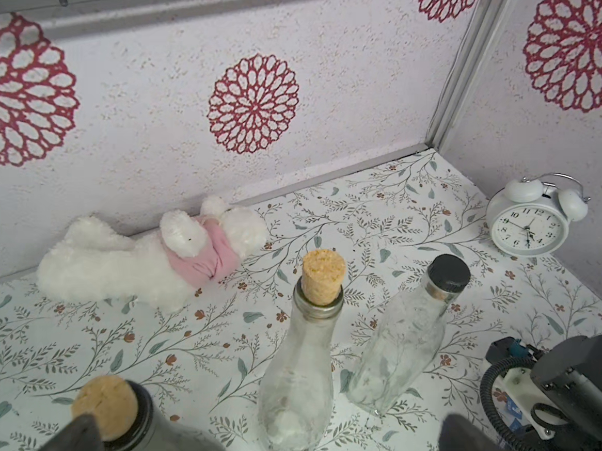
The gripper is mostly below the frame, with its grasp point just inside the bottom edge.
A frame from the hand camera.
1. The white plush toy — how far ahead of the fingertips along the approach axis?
~338 millimeters
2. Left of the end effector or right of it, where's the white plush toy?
left
